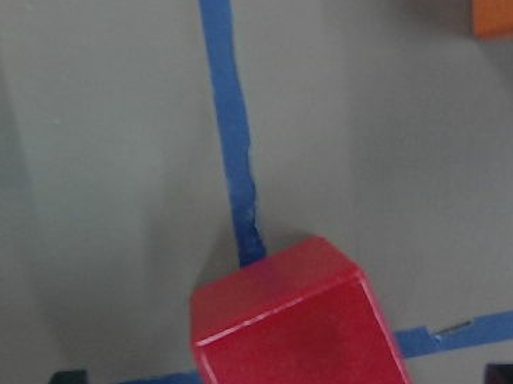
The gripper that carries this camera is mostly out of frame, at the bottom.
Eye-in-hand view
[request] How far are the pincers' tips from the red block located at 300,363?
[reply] roughly 33mm
